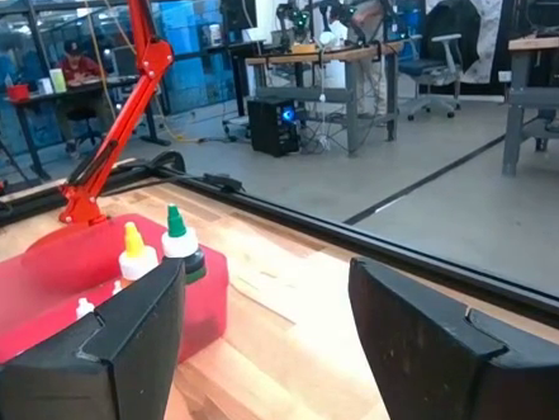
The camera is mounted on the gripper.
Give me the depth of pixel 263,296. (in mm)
402 mm.

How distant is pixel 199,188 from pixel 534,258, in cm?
170.6 cm.

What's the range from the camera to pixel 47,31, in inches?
133.3 in.

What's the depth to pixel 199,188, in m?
0.684 m.

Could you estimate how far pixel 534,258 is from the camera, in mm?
1861 mm.

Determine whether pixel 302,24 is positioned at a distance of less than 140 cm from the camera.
No.

